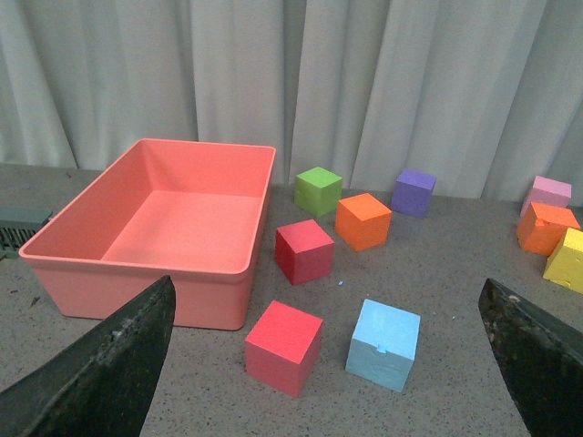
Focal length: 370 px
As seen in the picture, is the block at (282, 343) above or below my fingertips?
below
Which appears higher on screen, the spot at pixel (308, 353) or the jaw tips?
the jaw tips
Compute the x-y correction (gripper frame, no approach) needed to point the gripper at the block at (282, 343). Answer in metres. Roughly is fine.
left by 0.02 m, down by 0.21 m
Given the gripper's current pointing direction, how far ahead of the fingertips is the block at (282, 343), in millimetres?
around 164 mm
